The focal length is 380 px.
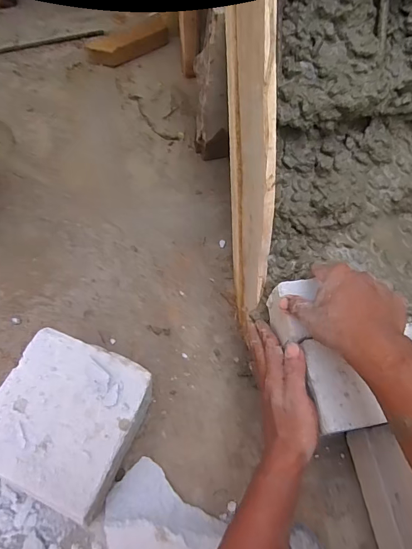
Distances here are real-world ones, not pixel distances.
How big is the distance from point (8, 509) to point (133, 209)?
1.703 feet

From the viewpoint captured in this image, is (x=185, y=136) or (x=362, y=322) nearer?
(x=362, y=322)

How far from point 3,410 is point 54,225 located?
0.365 m

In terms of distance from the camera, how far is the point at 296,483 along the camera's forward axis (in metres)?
0.385

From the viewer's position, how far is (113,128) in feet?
2.781

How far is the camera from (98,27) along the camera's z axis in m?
1.035

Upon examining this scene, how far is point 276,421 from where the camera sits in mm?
412

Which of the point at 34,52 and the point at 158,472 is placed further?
the point at 34,52

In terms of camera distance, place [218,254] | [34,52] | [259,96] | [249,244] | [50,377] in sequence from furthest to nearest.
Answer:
[34,52], [218,254], [249,244], [50,377], [259,96]

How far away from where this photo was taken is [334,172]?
527 millimetres

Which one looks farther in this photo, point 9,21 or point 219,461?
point 9,21

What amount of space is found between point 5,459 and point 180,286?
0.359 meters

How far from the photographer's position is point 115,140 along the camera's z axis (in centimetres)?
83.3

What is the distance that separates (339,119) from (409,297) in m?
0.252

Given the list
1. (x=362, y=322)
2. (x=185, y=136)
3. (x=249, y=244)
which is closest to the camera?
(x=362, y=322)

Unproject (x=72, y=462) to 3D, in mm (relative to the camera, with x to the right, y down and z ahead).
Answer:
(-161, 228, 464)

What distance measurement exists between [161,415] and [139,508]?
0.422 ft

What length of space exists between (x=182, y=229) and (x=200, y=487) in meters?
0.441

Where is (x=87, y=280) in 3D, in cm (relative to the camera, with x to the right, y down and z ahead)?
(-21.0, 1.1, 68.0)

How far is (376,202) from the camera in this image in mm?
546

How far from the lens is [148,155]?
82.3 centimetres

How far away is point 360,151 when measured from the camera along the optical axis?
1.752 feet

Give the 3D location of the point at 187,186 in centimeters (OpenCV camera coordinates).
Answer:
(-3.9, -18.1, 79.4)
